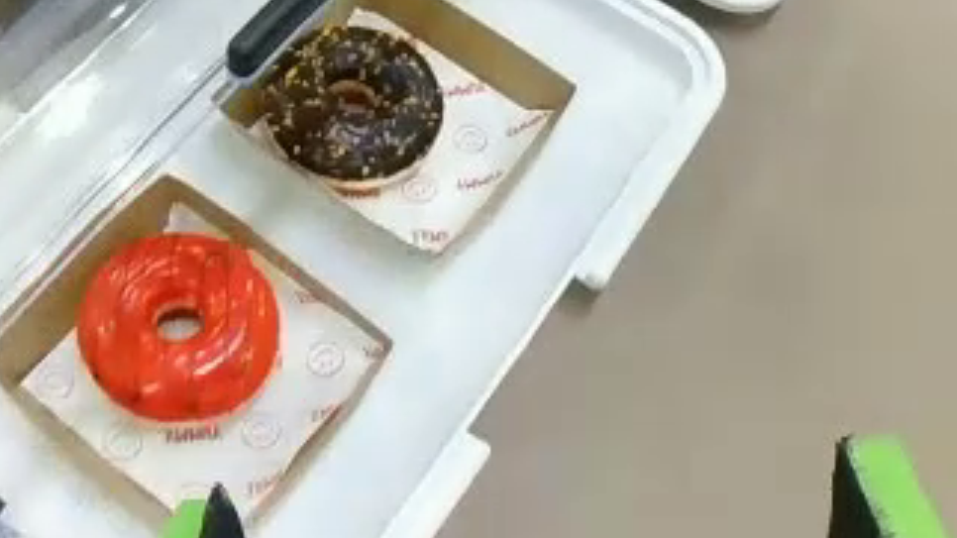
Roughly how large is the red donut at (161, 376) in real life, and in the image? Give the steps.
Physical span ≈ 9.2 cm
Edges: (78, 328), (277, 328)
Span in pixels = 277 - 78 = 199 px
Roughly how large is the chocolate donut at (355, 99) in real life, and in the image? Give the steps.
Physical span ≈ 8.9 cm
Edges: (268, 108), (441, 108)
Span in pixels = 441 - 268 = 173 px
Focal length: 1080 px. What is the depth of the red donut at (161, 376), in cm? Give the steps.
Distance = focal length * physical span / span in pixels = 1080 * 9.2 / 199 = 49.9 cm
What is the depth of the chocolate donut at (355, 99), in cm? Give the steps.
Distance = focal length * physical span / span in pixels = 1080 * 8.9 / 173 = 55.6 cm
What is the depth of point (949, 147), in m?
0.626
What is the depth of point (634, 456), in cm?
50.7
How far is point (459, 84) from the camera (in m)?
0.586
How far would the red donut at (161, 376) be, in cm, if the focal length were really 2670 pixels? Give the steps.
Distance = focal length * physical span / span in pixels = 2670 * 9.2 / 199 = 123.4 cm
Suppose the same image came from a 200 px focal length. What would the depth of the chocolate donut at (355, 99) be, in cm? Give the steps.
Distance = focal length * physical span / span in pixels = 200 * 8.9 / 173 = 10.3 cm
